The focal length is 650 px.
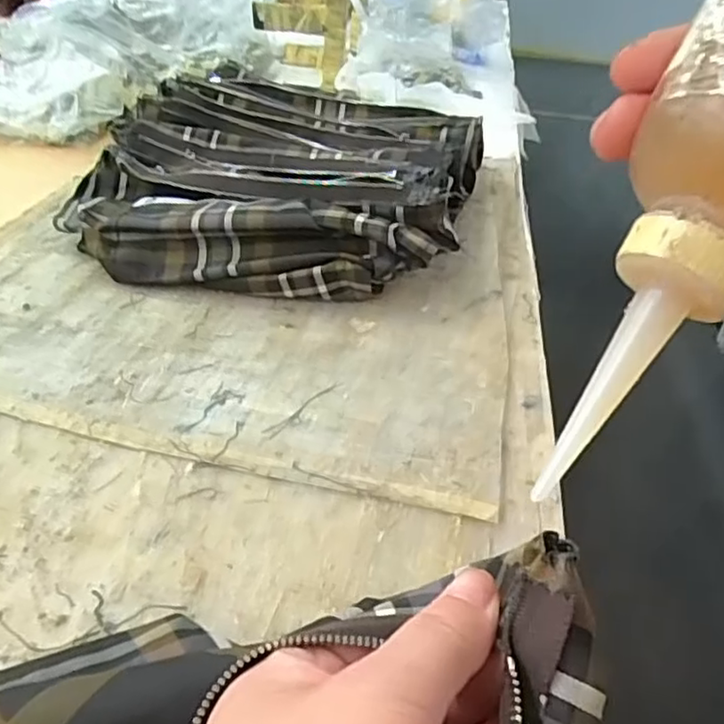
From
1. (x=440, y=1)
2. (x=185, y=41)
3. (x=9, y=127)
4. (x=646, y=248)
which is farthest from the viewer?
(x=440, y=1)

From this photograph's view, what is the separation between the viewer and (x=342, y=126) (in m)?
0.69

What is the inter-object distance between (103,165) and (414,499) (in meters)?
0.45

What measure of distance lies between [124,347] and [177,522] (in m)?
0.17

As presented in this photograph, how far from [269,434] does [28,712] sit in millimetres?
213

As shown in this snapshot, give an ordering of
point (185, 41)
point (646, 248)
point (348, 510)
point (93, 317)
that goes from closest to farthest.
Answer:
point (646, 248) < point (348, 510) < point (93, 317) < point (185, 41)

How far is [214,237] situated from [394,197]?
148 millimetres

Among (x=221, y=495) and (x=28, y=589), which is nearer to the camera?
(x=28, y=589)

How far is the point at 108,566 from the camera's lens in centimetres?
31.1

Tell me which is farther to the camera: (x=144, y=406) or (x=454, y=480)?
(x=144, y=406)

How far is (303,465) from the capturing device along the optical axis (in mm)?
369

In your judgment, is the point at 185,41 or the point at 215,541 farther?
the point at 185,41

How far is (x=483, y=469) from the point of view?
1.214 ft

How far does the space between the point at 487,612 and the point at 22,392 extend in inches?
13.48

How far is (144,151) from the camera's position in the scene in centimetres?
63.5

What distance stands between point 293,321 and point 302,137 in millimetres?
274

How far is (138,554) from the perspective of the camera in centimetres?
31.8

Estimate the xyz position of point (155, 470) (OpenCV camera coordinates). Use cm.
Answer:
(-11.5, 6.1, 36.4)

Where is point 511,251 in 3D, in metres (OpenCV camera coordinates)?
(0.143, -0.105, 0.623)

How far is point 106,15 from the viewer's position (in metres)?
0.82

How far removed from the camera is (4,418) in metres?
0.39

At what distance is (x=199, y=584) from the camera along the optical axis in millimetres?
305

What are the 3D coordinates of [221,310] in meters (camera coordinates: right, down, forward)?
(-0.108, -0.039, 0.499)
